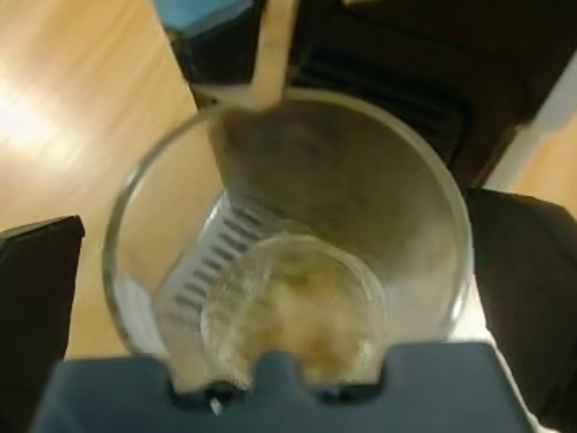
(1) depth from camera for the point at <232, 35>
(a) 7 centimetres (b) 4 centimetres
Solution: a
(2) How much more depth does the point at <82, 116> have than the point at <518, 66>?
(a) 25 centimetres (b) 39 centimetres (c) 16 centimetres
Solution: c
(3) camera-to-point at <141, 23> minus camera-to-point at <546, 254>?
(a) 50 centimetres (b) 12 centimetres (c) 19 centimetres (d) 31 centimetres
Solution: c
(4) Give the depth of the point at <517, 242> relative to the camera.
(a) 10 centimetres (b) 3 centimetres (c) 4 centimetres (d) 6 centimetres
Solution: a
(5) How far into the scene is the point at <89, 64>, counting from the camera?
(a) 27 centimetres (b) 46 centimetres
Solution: a
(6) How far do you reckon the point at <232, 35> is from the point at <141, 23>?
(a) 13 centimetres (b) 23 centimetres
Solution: b
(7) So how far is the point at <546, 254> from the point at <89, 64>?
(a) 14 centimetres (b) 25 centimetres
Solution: b
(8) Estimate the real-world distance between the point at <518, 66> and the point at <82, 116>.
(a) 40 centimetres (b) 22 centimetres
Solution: b
